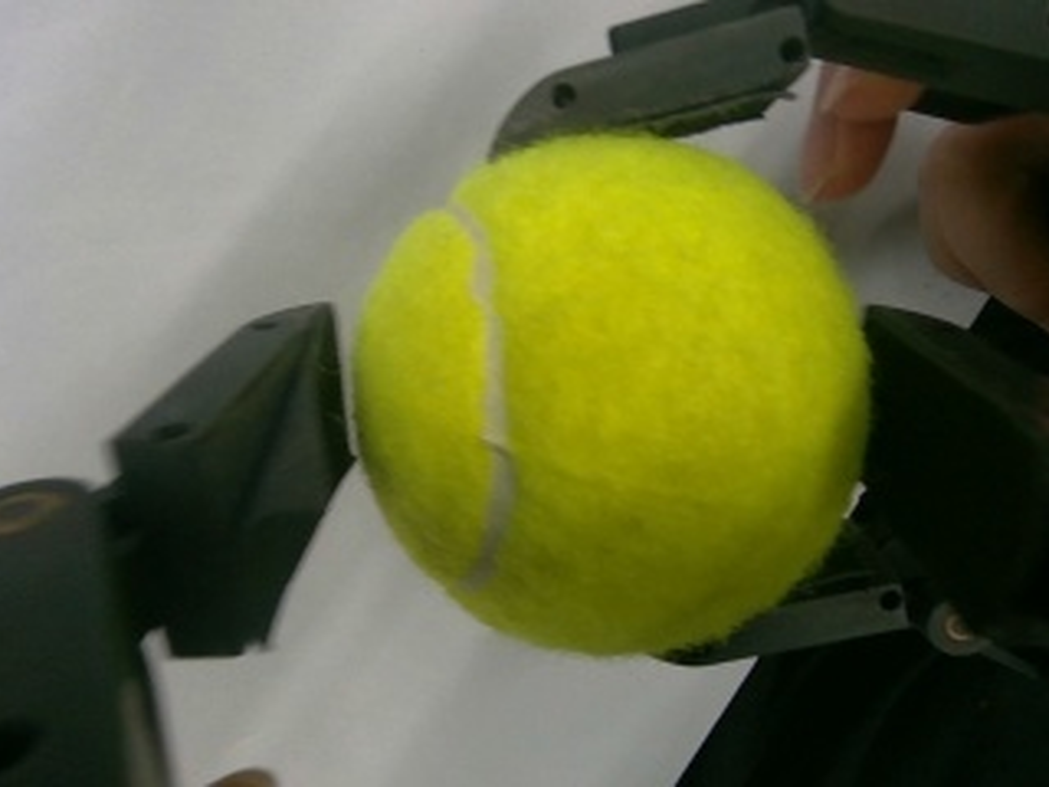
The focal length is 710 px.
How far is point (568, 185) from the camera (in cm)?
8.7
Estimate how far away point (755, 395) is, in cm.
8.1
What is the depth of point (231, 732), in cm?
17.6
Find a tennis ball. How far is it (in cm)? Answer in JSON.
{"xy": [608, 378], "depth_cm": 8.0}
